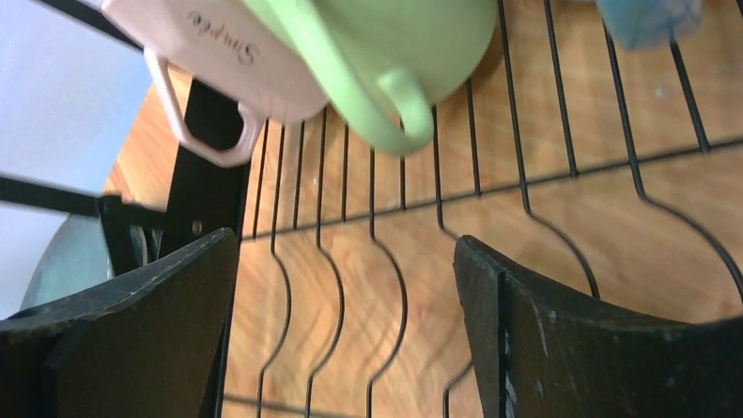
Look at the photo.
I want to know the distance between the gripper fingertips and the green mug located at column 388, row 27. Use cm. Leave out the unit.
7.9
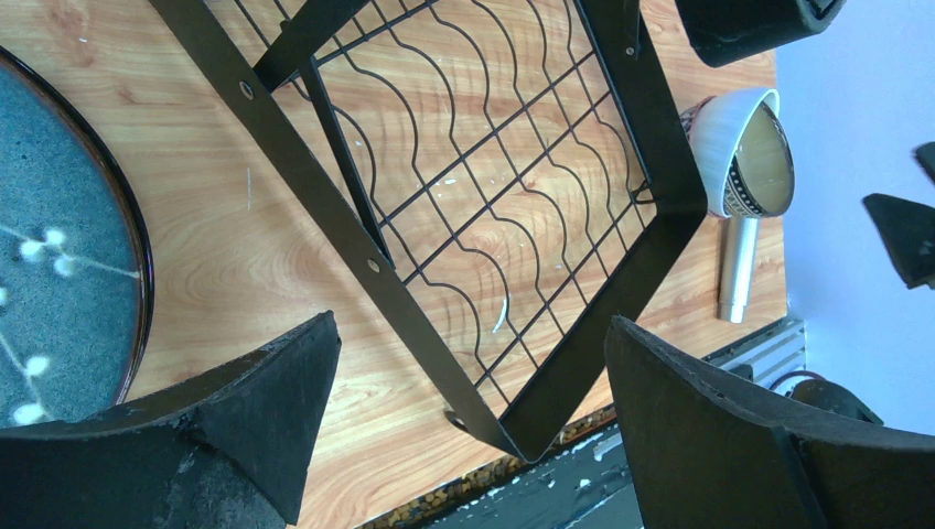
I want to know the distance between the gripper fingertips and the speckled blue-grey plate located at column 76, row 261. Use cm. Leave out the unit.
14.8
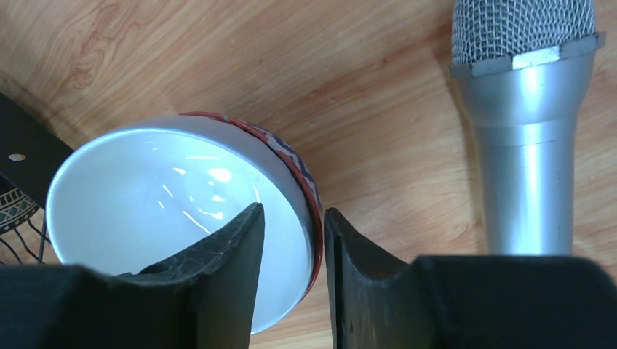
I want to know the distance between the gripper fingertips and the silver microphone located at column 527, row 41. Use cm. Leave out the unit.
11.1
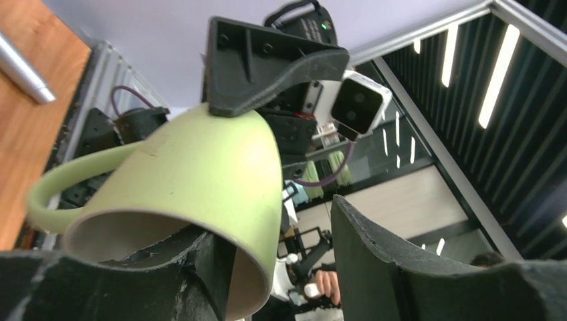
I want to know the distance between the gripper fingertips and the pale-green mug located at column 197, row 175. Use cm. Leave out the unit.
5.5
